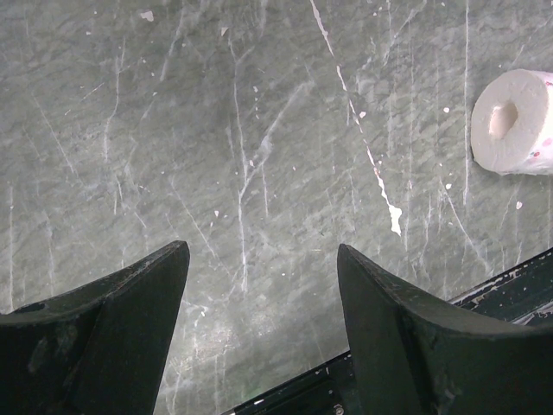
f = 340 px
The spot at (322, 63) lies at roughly 39.1 cm from the camera.
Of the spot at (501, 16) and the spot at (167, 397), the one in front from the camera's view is the spot at (167, 397).
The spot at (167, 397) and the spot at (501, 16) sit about 61.4 cm from each other.
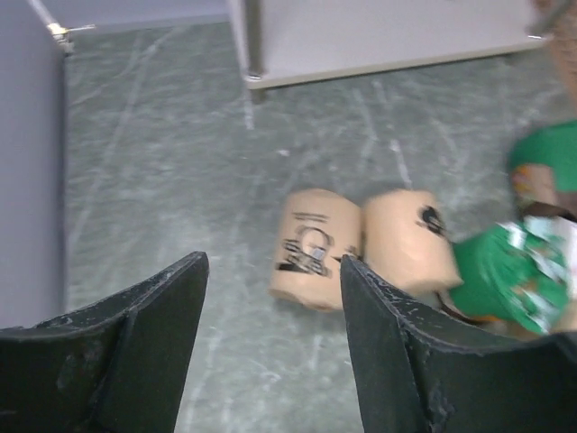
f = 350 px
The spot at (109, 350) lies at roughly 8.3 cm from the camera.
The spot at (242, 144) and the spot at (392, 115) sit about 25.0 cm from each other.
